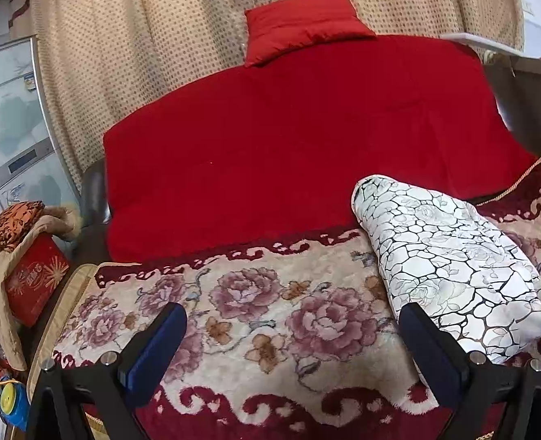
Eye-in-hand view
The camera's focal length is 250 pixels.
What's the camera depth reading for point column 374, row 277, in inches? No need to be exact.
14in
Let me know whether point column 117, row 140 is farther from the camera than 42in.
no
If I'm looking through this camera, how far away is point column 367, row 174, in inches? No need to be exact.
22in
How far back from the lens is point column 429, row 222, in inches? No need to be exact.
12in
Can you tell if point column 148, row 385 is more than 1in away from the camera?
yes
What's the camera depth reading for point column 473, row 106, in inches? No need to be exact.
19in
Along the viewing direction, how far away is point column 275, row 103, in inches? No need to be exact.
24in
